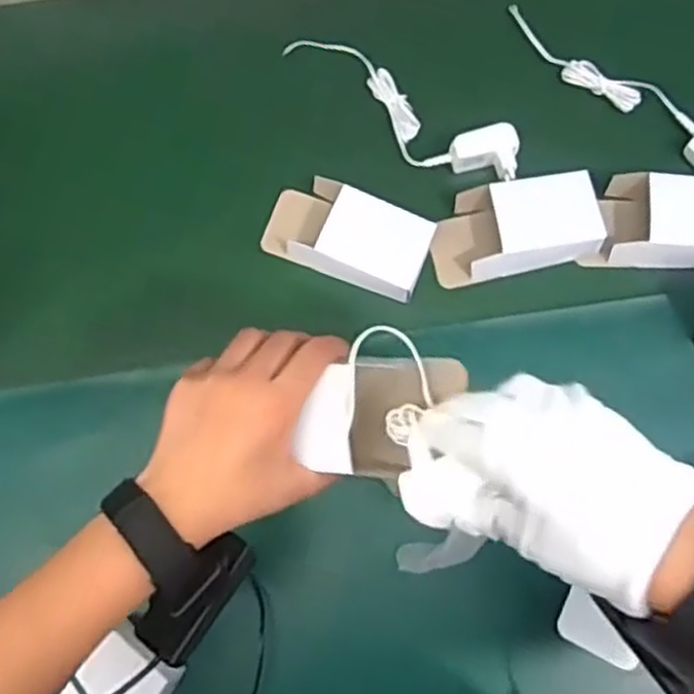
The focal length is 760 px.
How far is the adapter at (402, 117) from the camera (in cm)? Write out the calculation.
Edges: (282, 54), (517, 169)
Real span ≈ 24.5 cm
Span in pixels = sqrt((517 - 282)^2 + (169 - 54)^2) = 262 px
Depth = focal length * real span / span in pixels = 760 * 24.5 / 262 = 71.1 cm
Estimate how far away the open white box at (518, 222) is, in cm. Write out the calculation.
Edges: (430, 246), (600, 207)
Real span ≈ 15.2 cm
Span in pixels = sqrt((600 - 430)^2 + (246 - 207)^2) = 174 px
Depth = focal length * real span / span in pixels = 760 * 15.2 / 174 = 66.4 cm
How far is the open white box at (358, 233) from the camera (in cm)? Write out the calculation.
Edges: (274, 205), (425, 262)
Real span ≈ 14.2 cm
Span in pixels = sqrt((425 - 274)^2 + (262 - 205)^2) = 161 px
Depth = focal length * real span / span in pixels = 760 * 14.2 / 161 = 67.0 cm
